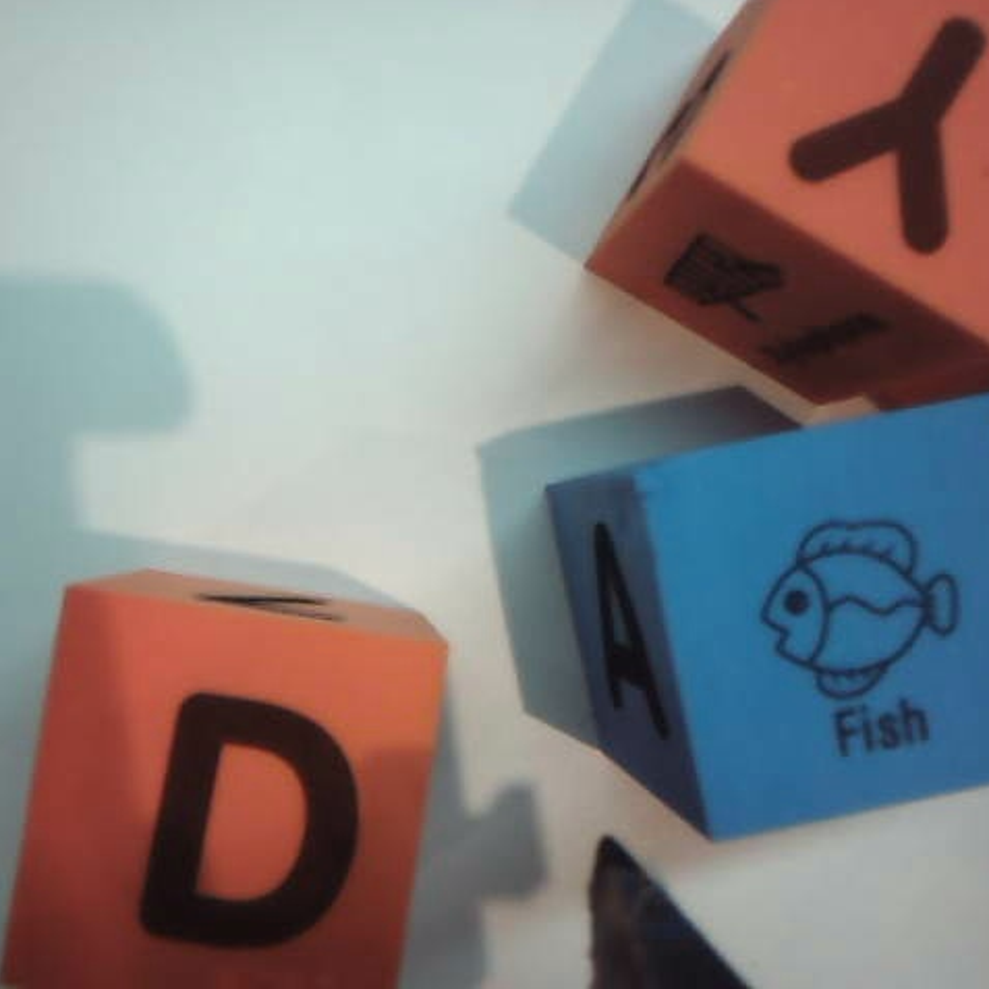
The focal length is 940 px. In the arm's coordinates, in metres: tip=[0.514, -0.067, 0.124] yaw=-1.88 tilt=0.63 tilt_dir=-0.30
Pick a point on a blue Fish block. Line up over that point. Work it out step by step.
Blue Fish block: pixel (784, 618)
Spot straight below the gripper: (286, 837)
Error right in the image: about 0.062 m
Error up in the image: about 0.026 m
Image right, in the arm's axes = (cos(yaw), sin(yaw)) = (cos(-1.88), sin(-1.88)) = (-0.304, -0.953)
Image up, in the arm's axes = (-sin(yaw), cos(yaw)) = (0.953, -0.304)
Move = error right * image right + error up * image up = 0.062 * (-0.304, -0.953) + 0.026 * (0.953, -0.304) = (0.006, -0.067) m
New position = tip + move = (0.514, -0.067) + (0.006, -0.067) = (0.520, -0.134) m
Distance to move = sqrt(0.006^2 + (-0.067)^2) = 0.067 m
Lined up before the move (within 0.02 m)? 0.067 >= 0.02, so no
